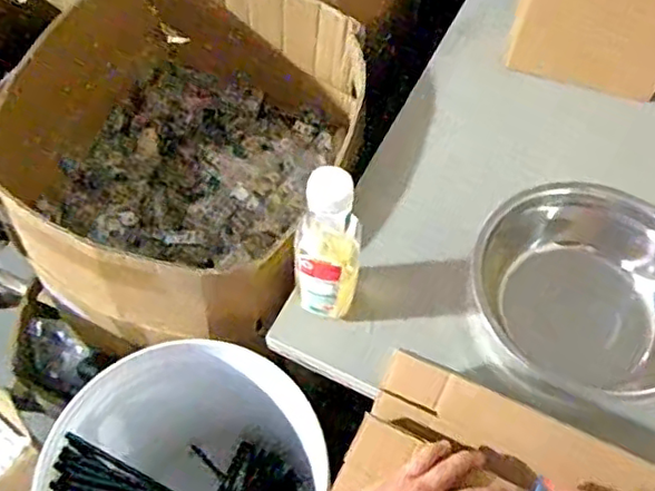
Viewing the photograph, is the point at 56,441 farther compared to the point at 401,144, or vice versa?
the point at 401,144

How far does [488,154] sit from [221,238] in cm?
41.0

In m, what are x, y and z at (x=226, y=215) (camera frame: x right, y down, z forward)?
(-0.156, -0.047, 1.023)

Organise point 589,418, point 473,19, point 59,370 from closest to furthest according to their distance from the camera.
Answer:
point 589,418
point 473,19
point 59,370

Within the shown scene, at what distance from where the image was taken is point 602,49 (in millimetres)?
863

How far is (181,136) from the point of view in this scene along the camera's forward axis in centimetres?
105.4

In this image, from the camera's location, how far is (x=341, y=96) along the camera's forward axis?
1020mm

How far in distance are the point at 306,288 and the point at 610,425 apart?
1.126ft

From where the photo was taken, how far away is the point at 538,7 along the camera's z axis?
854 mm

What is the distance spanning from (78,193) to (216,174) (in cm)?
21.2

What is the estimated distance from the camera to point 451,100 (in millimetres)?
884

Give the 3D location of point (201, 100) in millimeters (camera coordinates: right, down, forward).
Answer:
(-204, -234, 1065)

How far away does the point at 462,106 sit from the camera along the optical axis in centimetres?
88.6

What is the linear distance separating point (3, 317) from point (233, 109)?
2.888 feet

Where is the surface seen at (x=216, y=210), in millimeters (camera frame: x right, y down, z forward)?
(-171, -54, 1023)

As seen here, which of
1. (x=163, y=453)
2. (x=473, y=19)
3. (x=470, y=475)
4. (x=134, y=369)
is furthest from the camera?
(x=473, y=19)

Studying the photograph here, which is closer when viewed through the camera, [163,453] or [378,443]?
[378,443]

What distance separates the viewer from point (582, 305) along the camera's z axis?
2.372 feet

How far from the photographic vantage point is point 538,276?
0.732 metres

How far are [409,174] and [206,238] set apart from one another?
1.096ft

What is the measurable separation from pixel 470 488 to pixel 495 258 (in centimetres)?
24.2

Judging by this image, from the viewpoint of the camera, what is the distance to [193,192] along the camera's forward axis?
1.025m

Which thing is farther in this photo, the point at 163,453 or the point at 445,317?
the point at 163,453
